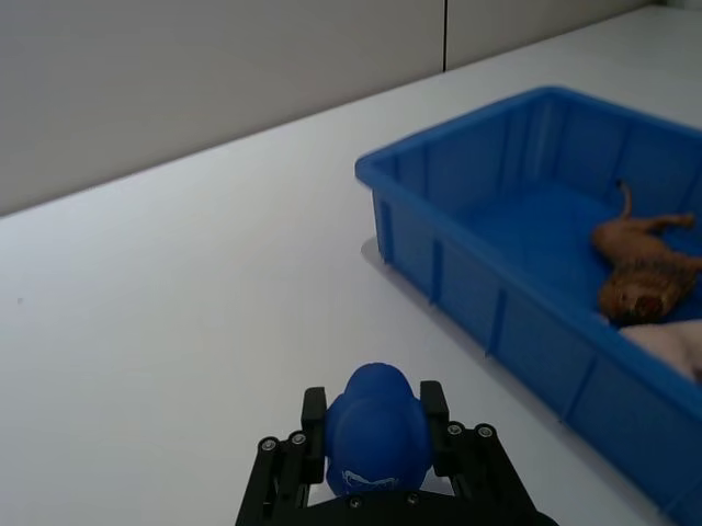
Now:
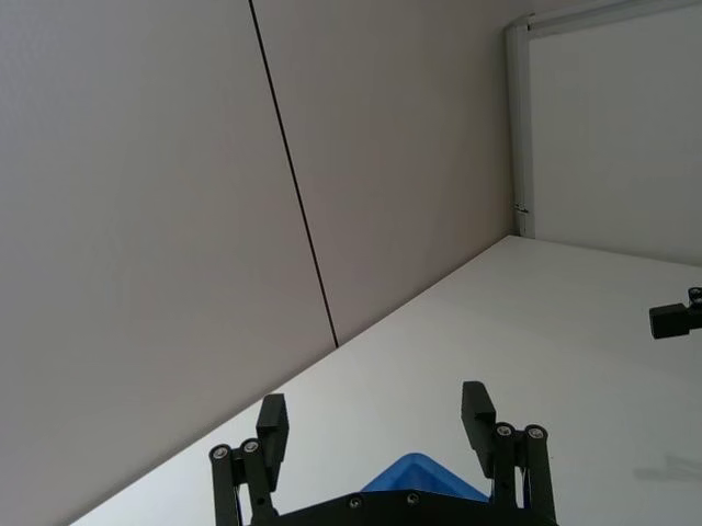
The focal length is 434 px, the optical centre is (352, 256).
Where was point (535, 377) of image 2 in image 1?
[669, 104]
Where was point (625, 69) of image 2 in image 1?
out of view
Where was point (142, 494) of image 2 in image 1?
[260, 139]
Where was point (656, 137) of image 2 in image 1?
out of view
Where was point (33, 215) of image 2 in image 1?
out of view
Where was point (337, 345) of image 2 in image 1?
[444, 69]
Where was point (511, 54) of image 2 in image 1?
out of view
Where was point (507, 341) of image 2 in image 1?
[639, 80]
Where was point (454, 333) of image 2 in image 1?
[578, 71]
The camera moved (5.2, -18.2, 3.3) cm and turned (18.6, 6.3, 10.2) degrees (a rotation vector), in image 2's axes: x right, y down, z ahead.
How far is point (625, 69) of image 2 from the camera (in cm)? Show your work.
In image 1: out of view, so can't triangulate
Estimated depth ≈ 57.6 cm
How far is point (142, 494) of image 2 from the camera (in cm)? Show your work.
In image 1: (260, 139)
Lens distortion: small
With the camera's turn undone = (260, 139) rotated by (-18.6, -6.3, -10.2) degrees = (205, 303)
Parallax in y = 303 − 494 = -191 px
Pixels from centre = 303 − 256 = 47 px
Depth = (focal length × move down − pixels from centre × move ahead) ÷ parallax = (434 × (-18.2) − 47 × 3.3) ÷ (-191) = (-7898.8 − 155.1) ÷ (-191) = -8053.9 ÷ (-191) = 42.2 cm
